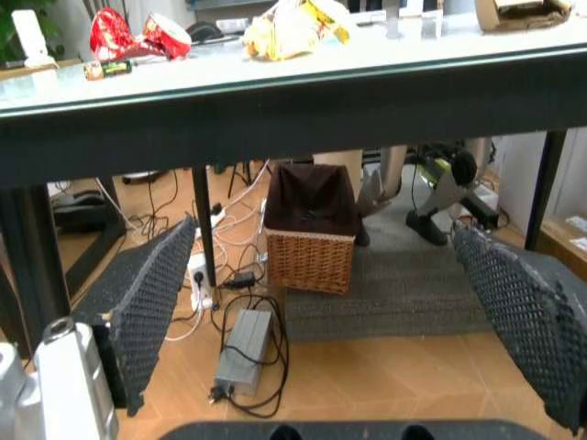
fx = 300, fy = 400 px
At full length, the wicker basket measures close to 29.2 cm.
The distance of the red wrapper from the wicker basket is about 72.5 cm.
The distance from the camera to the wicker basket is 99.8 cm.
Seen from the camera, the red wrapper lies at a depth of 37.9 cm.
